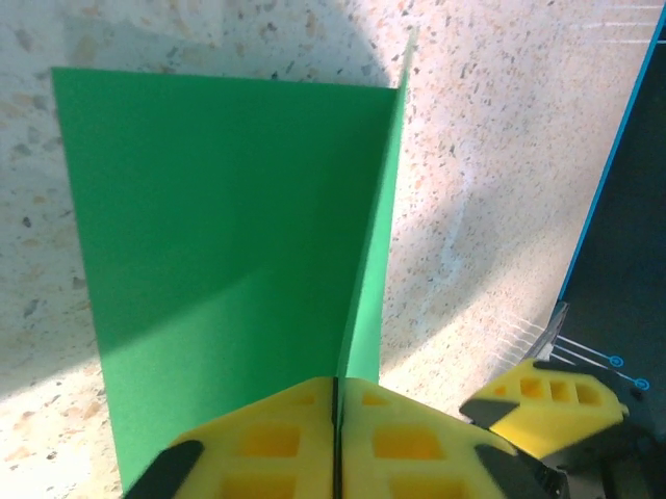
### I'm trying to aim at the green sheet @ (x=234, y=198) — tell me the sideways and up/down shift.
A. right: 2 cm; down: 4 cm
B. left: 2 cm; up: 4 cm
C. left: 2 cm; down: 4 cm
D. right: 2 cm; up: 4 cm
B

### What's the remaining forward stroke to the green sheet?
A. 2 cm
B. 4 cm
A

